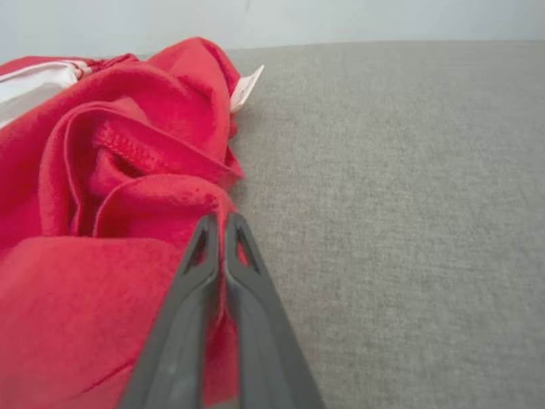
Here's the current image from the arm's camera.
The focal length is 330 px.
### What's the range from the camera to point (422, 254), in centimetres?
13.8

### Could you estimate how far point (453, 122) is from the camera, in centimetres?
19.3

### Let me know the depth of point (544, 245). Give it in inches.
5.5

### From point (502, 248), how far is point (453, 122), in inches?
3.3

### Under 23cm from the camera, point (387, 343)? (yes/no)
yes

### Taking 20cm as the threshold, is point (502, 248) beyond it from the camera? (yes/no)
no

